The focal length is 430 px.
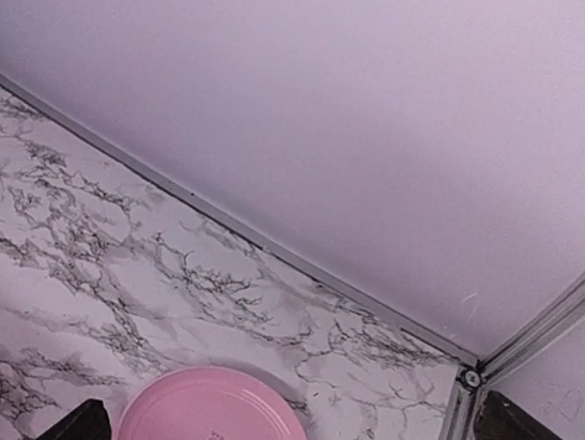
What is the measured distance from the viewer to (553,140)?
0.38 m

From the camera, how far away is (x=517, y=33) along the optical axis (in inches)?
13.58

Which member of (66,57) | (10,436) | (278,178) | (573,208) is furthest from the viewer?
(66,57)

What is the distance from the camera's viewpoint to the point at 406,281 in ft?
1.90

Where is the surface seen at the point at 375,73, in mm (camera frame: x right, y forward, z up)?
(90, 436, 157)

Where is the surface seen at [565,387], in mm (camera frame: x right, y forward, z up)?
(319, 401, -197)

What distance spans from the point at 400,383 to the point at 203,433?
0.859 ft

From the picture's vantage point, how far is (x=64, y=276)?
1.597 ft

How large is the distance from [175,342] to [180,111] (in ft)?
1.05

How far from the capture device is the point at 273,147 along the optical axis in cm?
55.0

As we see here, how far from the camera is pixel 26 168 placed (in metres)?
0.58

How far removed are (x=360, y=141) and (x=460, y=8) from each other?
19.4 centimetres

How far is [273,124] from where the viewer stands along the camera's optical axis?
530mm

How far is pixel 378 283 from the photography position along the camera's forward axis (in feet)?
1.98

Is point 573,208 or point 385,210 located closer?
point 573,208

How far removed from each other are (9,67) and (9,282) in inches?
20.94

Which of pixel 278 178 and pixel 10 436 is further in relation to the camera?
pixel 278 178

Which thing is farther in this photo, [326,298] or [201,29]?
[326,298]

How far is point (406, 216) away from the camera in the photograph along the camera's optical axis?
52.0 cm

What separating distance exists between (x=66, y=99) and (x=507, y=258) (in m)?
0.76

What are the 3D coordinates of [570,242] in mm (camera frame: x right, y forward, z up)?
(332, 434, -29)

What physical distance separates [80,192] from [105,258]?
13.3 cm

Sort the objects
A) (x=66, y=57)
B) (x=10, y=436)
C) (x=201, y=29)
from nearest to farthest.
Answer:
(x=10, y=436) < (x=201, y=29) < (x=66, y=57)
